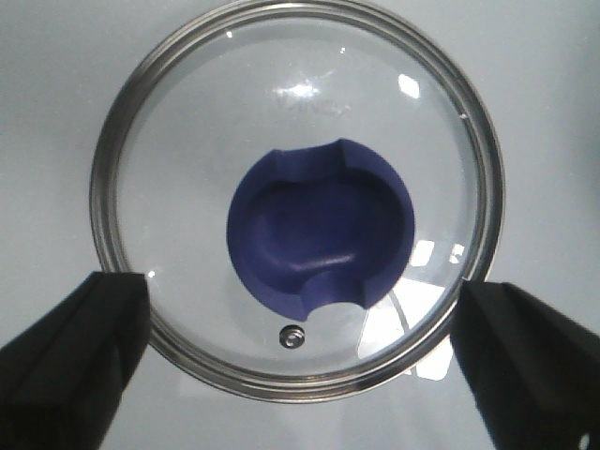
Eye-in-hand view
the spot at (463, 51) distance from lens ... 199 millimeters
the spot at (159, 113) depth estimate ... 191 millimeters
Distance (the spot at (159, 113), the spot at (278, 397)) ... 132 millimeters
